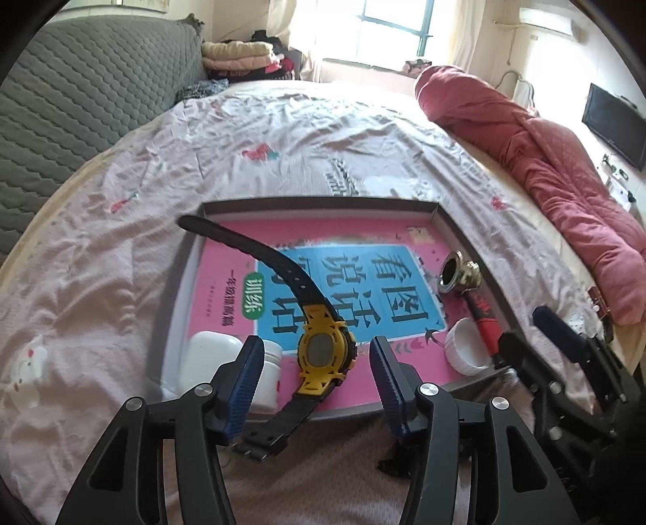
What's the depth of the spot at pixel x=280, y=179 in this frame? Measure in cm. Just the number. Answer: 36.4
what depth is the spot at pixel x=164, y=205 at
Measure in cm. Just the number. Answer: 28.8
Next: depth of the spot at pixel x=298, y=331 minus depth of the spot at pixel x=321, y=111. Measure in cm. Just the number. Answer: -44.4
